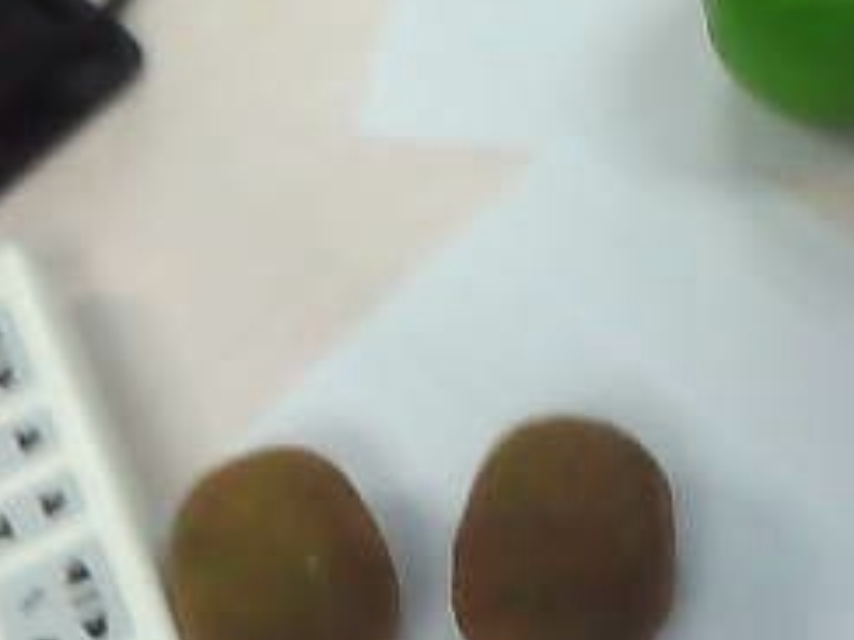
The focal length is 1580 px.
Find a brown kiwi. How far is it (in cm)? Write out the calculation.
Location: (565, 554)
Edges: (456, 552), (677, 552)
Apparent span = 677 - 456 = 221 px
Physical span ≈ 5.6 cm
Distance = focal length * physical span / apparent span = 1580 * 5.6 / 221 = 40.0 cm
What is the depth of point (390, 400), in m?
0.479
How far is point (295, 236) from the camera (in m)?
0.511
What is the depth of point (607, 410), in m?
0.461
